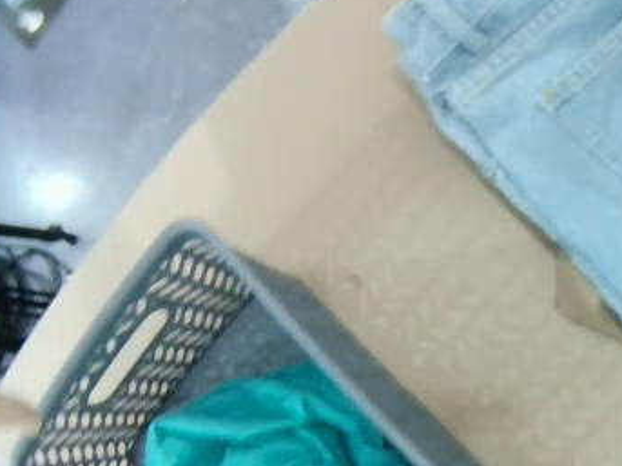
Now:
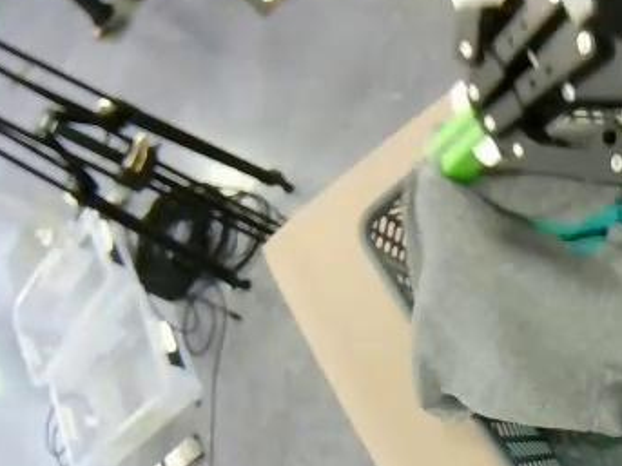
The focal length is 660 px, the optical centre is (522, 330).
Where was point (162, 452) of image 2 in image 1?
out of view
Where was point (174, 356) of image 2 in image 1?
hidden
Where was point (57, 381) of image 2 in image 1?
out of view
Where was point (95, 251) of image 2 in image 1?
out of view
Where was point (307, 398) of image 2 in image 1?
hidden
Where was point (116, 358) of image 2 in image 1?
out of view
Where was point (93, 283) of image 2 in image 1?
out of view
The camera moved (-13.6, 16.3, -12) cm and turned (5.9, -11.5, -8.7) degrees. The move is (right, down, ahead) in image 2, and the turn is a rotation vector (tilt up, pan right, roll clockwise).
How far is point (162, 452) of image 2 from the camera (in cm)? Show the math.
In image 1: out of view, so can't triangulate
Depth ≈ 159.4 cm
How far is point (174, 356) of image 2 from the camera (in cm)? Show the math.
In image 1: hidden, so can't triangulate
Depth ≈ 151.0 cm
